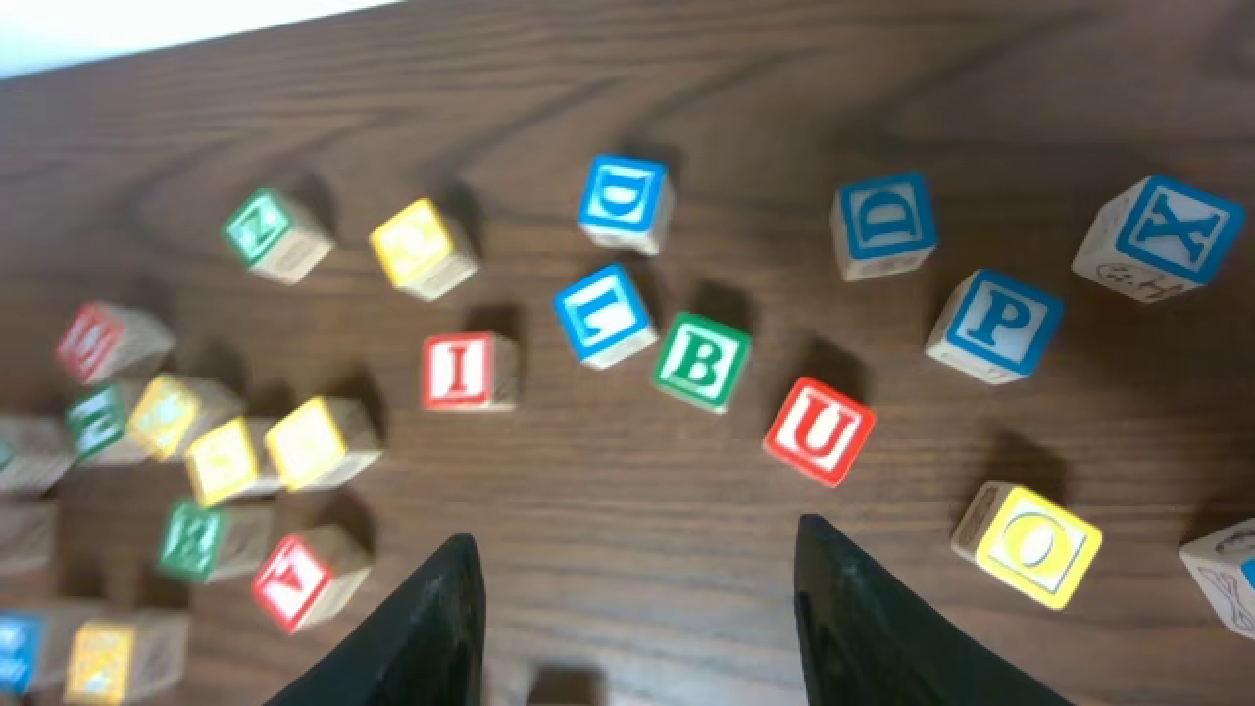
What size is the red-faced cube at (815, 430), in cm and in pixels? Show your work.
Actual span ~ 3.0 cm
Edge pixels: (780, 411), (857, 453)
Span in pixels = sqrt((857 - 780)**2 + (453 - 411)**2) = 88 px
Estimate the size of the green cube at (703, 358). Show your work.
Actual span ~ 3.2 cm
Edge pixels: (686, 401), (717, 323)
Span in pixels = sqrt((717 - 686)**2 + (401 - 323)**2) = 84 px
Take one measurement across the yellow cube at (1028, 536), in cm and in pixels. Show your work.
Actual span ~ 3.0 cm
Edge pixels: (1004, 580), (1048, 501)
Span in pixels = sqrt((1048 - 1004)**2 + (580 - 501)**2) = 90 px
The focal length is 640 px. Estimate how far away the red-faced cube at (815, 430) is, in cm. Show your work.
Depth = focal length * actual span / span in pixels = 640 * 3.0 / 88 = 21.8 cm
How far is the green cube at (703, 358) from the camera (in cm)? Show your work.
Depth = focal length * actual span / span in pixels = 640 * 3.2 / 84 = 24.4 cm
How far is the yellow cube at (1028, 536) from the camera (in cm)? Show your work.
Depth = focal length * actual span / span in pixels = 640 * 3.0 / 90 = 21.3 cm
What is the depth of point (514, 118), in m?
0.310
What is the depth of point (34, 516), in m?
0.324
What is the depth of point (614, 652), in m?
0.261
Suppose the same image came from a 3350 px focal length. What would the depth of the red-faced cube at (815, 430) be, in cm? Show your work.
Depth = focal length * actual span / span in pixels = 3350 * 3.0 / 88 = 114.2 cm
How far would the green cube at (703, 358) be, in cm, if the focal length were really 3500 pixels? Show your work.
Depth = focal length * actual span / span in pixels = 3500 * 3.2 / 84 = 133.3 cm
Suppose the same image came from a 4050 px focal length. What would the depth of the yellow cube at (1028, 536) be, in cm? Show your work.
Depth = focal length * actual span / span in pixels = 4050 * 3.0 / 90 = 135.0 cm
